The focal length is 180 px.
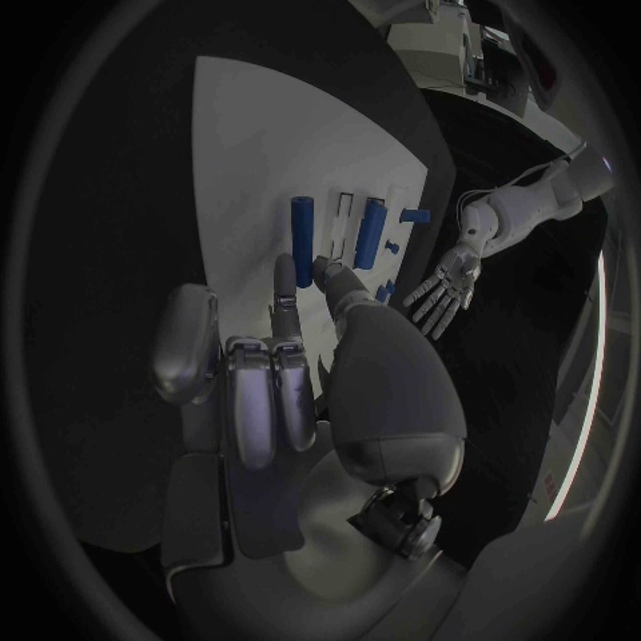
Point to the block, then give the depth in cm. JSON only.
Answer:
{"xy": [370, 231], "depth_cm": 17.6}

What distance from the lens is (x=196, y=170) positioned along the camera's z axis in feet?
0.251

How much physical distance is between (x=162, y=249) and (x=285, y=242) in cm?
9.5

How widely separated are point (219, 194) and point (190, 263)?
0.138ft

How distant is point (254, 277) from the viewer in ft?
0.460

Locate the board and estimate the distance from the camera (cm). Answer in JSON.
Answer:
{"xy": [239, 148], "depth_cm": 8.7}

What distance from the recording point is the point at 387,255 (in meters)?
0.299

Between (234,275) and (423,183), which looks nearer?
(234,275)

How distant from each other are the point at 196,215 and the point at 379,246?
247 mm

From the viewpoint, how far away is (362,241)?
0.603 ft

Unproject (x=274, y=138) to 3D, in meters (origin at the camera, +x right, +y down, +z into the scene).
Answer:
(-0.029, -0.100, 0.098)

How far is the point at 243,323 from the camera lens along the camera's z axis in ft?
0.501

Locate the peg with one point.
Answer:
(303,239)

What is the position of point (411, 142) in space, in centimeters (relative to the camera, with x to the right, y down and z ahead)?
(15.3, -22.8, 20.9)

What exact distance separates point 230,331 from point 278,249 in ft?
0.231

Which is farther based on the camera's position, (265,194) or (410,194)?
(410,194)

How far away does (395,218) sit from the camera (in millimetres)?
260

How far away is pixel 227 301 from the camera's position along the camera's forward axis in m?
0.131

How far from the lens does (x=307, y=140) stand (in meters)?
0.115

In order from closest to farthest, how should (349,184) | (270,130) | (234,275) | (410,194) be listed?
(270,130) < (234,275) < (349,184) < (410,194)
